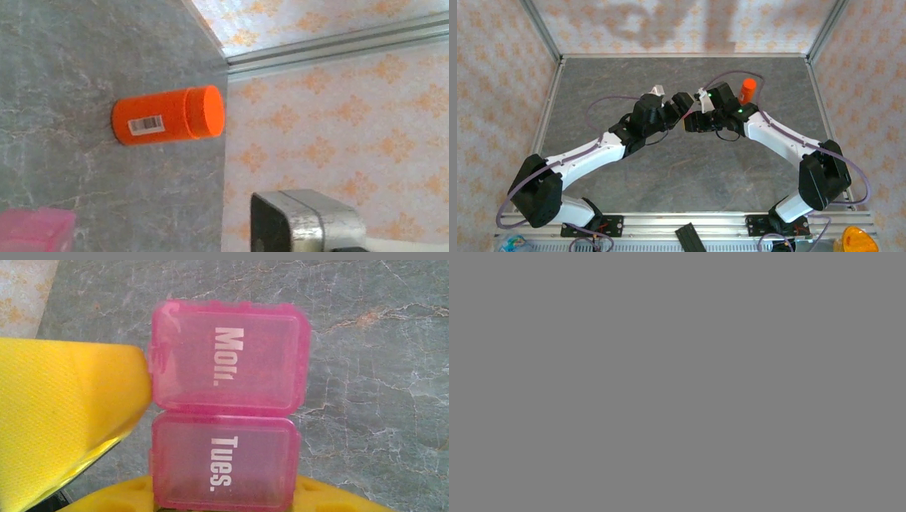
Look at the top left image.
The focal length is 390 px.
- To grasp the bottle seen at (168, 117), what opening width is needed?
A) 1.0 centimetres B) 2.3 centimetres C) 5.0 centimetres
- C
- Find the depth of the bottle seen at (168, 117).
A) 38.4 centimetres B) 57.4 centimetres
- A
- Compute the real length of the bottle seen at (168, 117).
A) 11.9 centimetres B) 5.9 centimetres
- A
